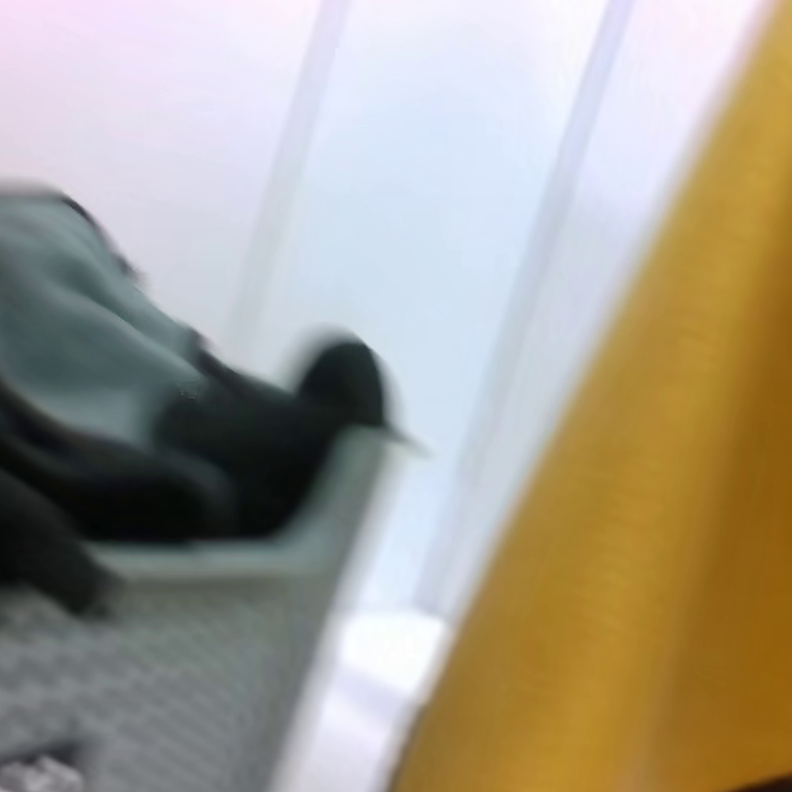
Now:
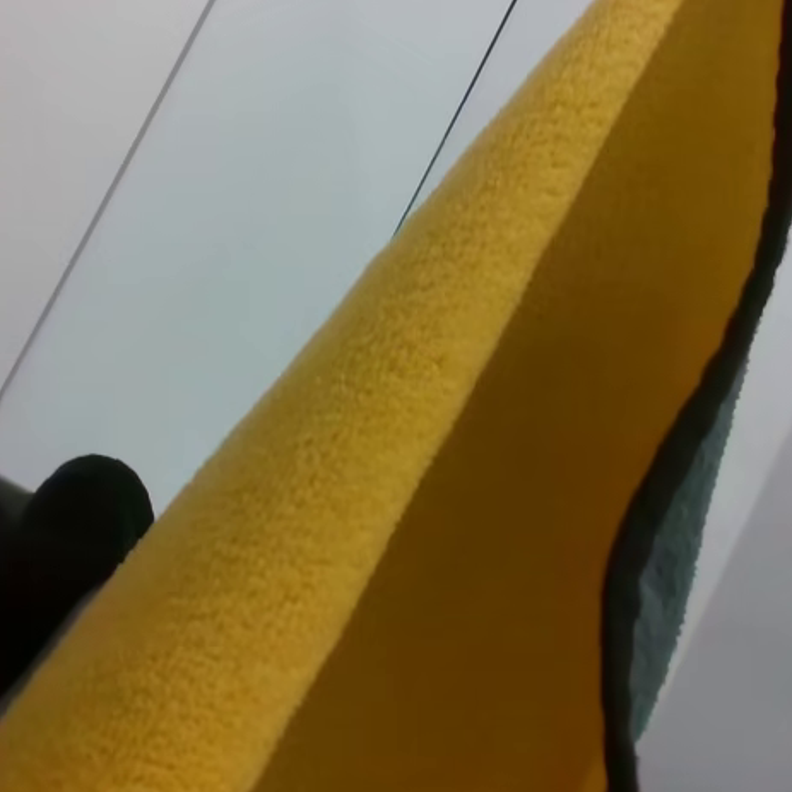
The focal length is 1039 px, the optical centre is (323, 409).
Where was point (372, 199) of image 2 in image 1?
[562, 85]
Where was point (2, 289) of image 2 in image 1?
[229, 228]
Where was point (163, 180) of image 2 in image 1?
[355, 103]
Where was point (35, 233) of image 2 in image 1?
[249, 173]
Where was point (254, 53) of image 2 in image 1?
out of view
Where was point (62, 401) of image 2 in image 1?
[294, 324]
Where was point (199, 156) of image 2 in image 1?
[385, 74]
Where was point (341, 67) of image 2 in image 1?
out of view
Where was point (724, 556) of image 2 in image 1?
out of view
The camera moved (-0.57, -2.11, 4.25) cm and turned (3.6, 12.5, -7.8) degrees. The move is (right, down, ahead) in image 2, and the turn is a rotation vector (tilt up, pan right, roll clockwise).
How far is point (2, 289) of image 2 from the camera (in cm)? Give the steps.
In image 1: (229, 228)
Lens distortion: small
Corrected for the turn = (229, 228) rotated by (-3.6, -12.5, 7.8) degrees = (17, 261)
Disparity in y = 261 - 289 = -28 px
Pixels from centre = 261 - 409 = -148 px
Depth = (focal length * move down - pixels from centre * move ahead) / disparity = (1039 * (-2.11) - (-148) * 4.25) / (-28) = (-2192.29 - (-629)) / (-28) = -1563.29 / (-28) = 55.8 cm
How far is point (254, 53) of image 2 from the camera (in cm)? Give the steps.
In image 1: out of view, so can't triangulate
Estimated depth ≈ 65.8 cm
